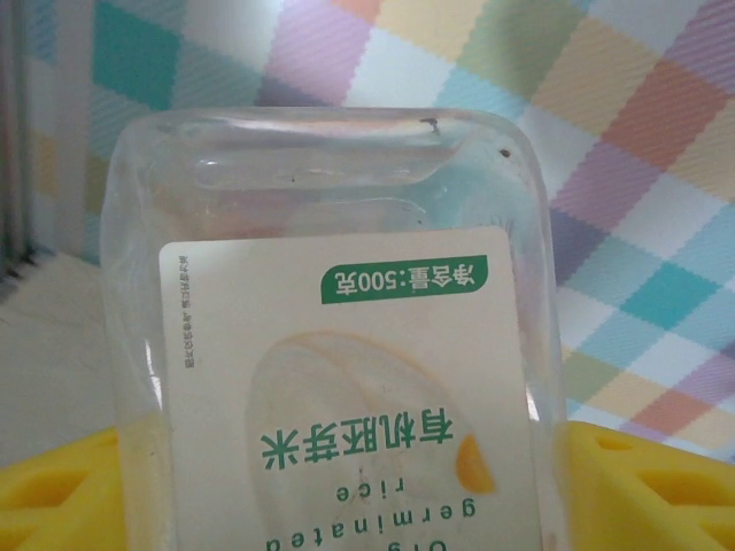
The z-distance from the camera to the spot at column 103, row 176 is 55cm.
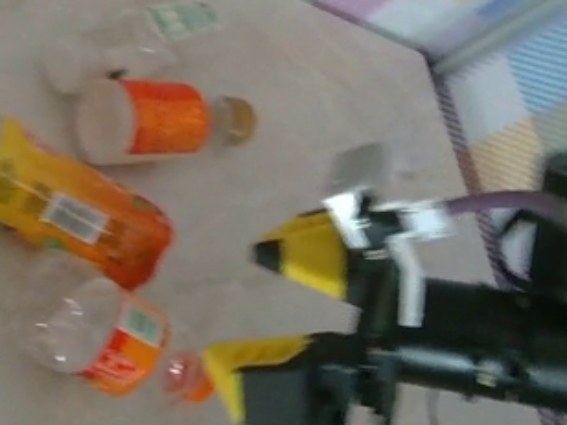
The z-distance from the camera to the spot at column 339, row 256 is 44cm.
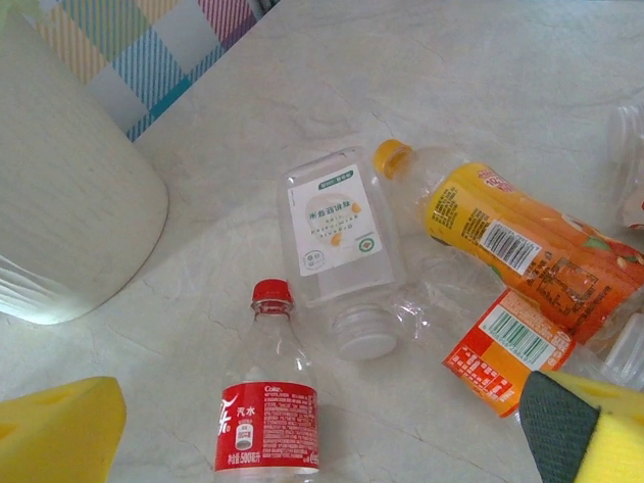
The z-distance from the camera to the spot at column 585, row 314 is 20cm.
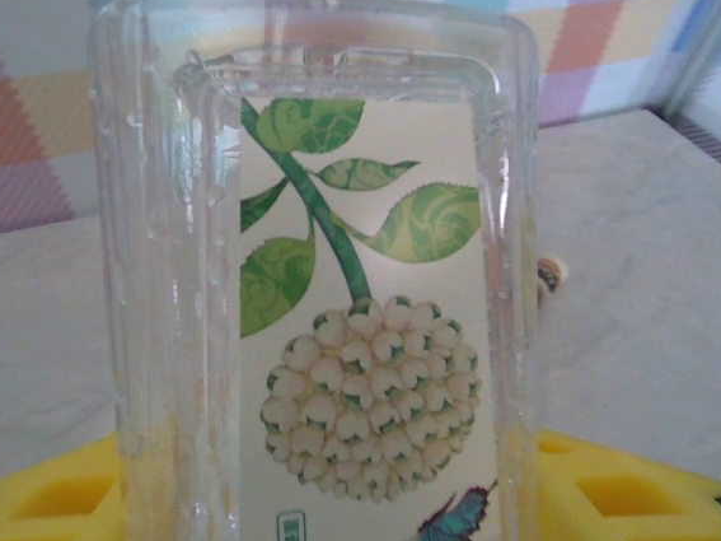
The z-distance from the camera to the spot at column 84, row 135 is 50cm.
